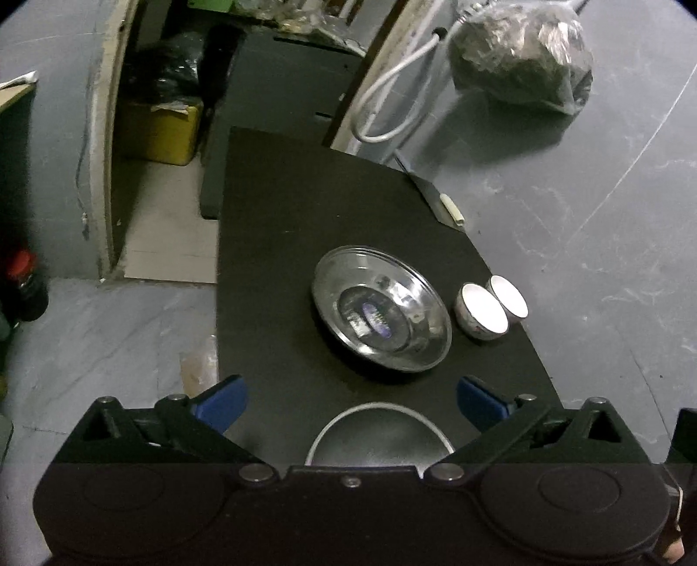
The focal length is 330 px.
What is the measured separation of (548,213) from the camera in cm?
48.4

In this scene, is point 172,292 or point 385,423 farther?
point 172,292

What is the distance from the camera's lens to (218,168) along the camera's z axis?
1.220 meters

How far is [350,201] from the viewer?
1.712ft

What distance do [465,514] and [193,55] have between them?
6.287 feet

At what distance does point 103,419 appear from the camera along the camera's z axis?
7.2 centimetres

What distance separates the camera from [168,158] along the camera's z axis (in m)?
1.479

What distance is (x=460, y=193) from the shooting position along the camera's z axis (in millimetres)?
672

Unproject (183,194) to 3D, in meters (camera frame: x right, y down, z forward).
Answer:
(-0.861, -0.531, 1.427)

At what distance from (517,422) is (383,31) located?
1021 millimetres

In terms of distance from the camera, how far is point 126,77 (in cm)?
102.6

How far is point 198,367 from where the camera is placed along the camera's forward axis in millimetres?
662

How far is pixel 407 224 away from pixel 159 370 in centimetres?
87.0

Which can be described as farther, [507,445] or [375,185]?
[375,185]

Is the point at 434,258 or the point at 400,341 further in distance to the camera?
the point at 434,258

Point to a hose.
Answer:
(392, 87)

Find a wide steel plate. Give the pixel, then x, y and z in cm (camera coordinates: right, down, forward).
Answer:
(381, 309), at (3.2, 1.2, 37.1)

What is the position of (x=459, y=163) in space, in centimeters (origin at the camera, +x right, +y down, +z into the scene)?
(24.2, -31.1, 67.4)

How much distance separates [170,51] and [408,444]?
1.878 meters

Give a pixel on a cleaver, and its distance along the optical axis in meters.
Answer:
[440, 203], 0.691 meters
